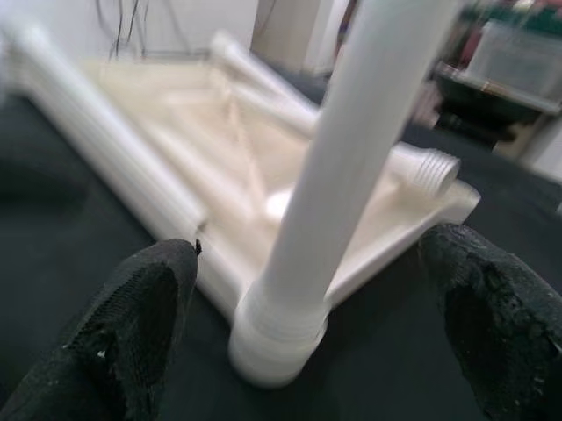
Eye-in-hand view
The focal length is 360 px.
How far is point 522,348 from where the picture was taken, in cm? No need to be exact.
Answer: about 6cm
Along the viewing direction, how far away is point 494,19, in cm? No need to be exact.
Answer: about 89cm
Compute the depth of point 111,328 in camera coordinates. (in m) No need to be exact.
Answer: about 0.06m
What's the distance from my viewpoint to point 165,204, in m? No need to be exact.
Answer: about 0.27m
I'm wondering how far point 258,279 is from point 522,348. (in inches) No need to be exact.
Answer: about 6in
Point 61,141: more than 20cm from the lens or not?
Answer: yes
